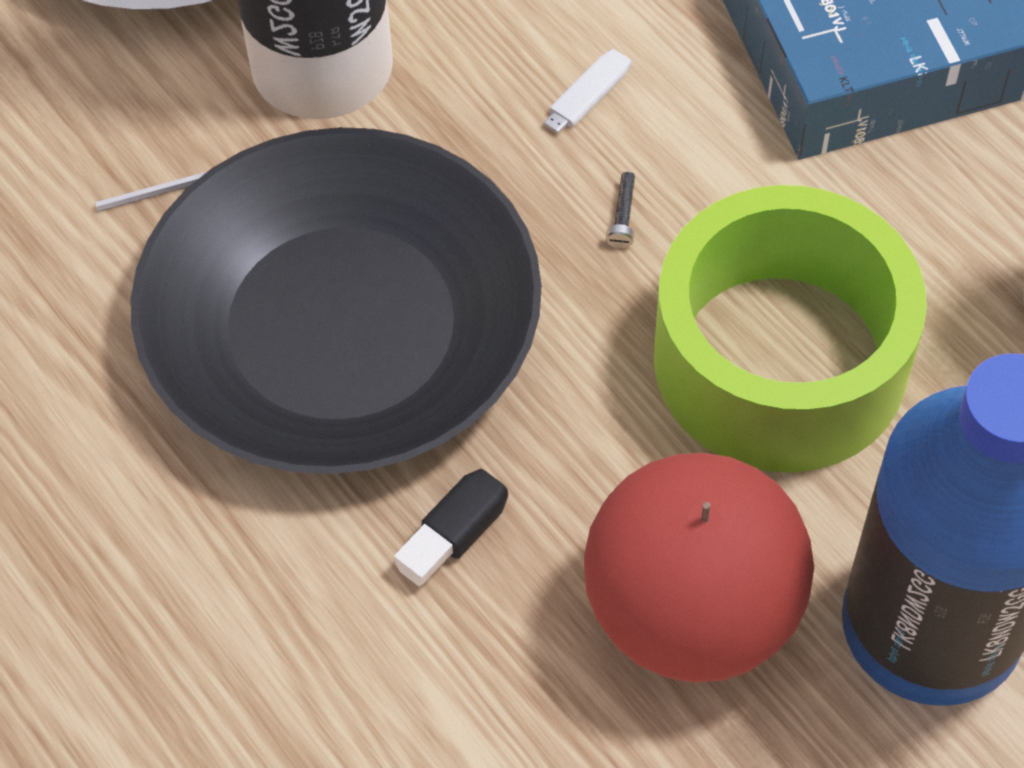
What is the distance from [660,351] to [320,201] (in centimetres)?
15.6

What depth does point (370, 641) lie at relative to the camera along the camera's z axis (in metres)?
0.762

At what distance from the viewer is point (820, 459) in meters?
0.788

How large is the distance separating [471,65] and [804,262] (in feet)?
0.564

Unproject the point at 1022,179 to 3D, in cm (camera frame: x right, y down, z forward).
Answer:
(20.7, -8.3, 86.0)

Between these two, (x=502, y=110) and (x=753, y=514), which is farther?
(x=502, y=110)

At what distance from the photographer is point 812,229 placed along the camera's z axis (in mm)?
805

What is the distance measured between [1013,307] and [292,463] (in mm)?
288

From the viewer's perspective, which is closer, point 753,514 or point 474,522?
point 753,514

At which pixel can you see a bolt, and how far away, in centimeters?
(622,217), 84.4 centimeters

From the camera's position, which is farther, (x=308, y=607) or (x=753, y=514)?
(x=308, y=607)

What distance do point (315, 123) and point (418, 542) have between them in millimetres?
206

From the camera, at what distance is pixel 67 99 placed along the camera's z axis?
889mm

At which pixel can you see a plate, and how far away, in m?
(336, 300), 0.831 m

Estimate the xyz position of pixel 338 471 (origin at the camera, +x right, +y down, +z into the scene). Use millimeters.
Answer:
(-63, 32, 769)

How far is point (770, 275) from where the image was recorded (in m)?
0.836

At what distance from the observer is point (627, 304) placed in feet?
2.732

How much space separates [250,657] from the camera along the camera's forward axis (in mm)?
760

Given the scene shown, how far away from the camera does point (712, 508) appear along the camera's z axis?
0.705 m
